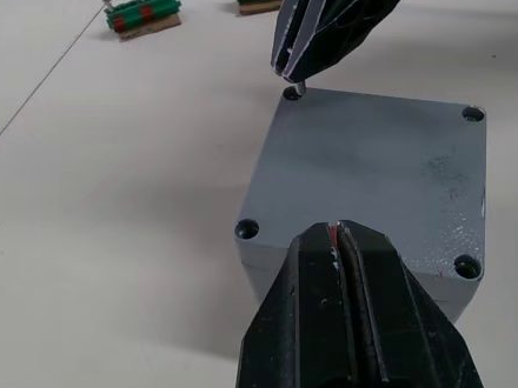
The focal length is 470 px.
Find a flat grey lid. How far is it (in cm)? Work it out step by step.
Position in the image: (377, 172)
Edge pixels: (256, 166), (484, 194)
Size in the image = sqrt((484 - 256)^2 + (194 - 166)^2) = 230 px
True size: about 7.4 cm
Distance = focal length * true size / size in the image = 470 * 7.4 / 230 = 15.1 cm
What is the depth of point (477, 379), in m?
0.060
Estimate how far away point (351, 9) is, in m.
0.147
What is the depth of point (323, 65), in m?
0.163
